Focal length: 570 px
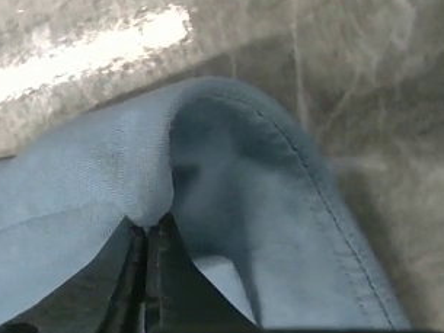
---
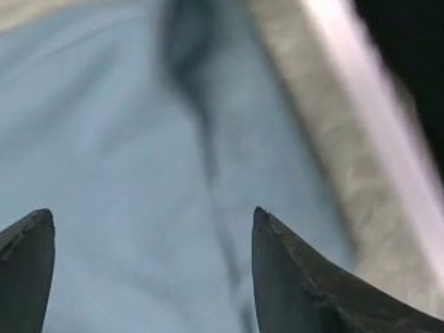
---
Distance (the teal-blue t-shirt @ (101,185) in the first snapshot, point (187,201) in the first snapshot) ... 2.7cm
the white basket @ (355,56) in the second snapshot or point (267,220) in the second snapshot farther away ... The white basket @ (355,56) in the second snapshot
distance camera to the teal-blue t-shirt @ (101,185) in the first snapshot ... 16.6cm
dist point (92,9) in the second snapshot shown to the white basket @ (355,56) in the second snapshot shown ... 13.5cm
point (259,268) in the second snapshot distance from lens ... 13.2cm
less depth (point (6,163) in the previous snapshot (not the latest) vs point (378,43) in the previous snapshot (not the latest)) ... Point (378,43) in the previous snapshot (not the latest)
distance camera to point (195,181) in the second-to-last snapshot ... 17.2cm
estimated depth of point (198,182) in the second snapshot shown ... 25.8cm
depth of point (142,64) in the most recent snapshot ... 25.0cm
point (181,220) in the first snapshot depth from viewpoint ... 17.6cm
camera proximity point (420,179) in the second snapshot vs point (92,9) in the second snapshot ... Point (420,179) in the second snapshot
